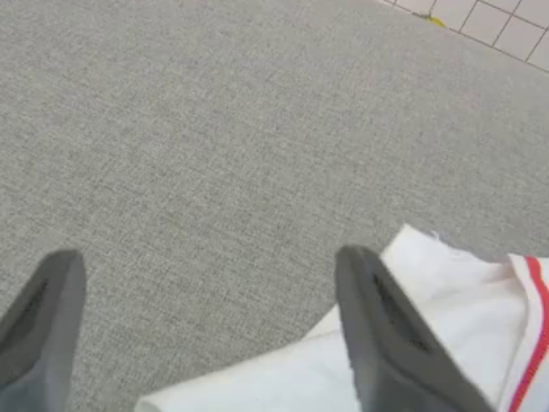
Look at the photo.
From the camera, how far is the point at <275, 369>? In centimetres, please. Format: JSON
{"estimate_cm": 17.7}
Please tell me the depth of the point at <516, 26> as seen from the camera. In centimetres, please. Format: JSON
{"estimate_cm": 91.8}
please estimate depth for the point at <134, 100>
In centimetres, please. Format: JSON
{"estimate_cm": 27.0}
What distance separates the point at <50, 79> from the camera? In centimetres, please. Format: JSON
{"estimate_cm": 26.5}
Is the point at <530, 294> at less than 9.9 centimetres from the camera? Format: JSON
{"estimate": false}
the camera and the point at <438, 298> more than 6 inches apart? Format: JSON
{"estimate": true}
